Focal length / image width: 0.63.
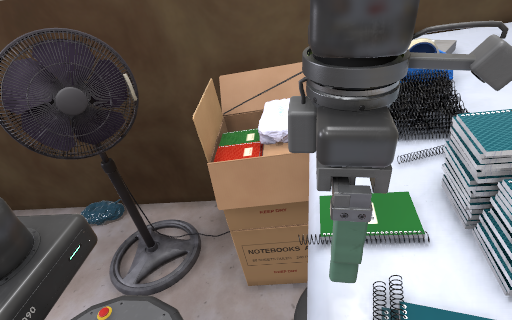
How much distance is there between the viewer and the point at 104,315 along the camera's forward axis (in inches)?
41.27

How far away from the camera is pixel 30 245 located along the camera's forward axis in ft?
1.95

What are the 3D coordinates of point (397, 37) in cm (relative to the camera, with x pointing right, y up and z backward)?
(8.0, 6.9, -18.4)

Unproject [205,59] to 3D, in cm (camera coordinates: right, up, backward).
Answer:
(-21.3, 42.4, -137.5)

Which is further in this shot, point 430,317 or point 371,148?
point 430,317

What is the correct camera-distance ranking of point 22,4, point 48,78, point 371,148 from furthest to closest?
1. point 22,4
2. point 48,78
3. point 371,148

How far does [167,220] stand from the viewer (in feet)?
5.70

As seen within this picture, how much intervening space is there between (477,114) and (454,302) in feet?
0.85

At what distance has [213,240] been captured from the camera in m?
1.59

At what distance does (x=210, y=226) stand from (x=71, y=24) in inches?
43.45

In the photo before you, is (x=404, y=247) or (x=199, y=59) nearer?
(x=404, y=247)

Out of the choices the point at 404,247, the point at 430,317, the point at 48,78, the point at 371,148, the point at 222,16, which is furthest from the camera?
the point at 222,16

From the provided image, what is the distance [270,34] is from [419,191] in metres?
0.94

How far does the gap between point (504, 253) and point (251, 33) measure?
113.3 centimetres

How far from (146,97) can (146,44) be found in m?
0.25

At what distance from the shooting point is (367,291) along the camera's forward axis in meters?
0.42

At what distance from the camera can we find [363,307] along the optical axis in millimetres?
400

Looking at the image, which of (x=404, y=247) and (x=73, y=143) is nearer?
(x=404, y=247)

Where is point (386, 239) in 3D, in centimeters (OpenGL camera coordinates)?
(19.1, -11.6, -47.7)

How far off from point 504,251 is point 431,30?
325 mm

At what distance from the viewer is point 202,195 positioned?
1832mm

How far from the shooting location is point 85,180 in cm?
189.6

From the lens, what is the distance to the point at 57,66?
38.87 inches
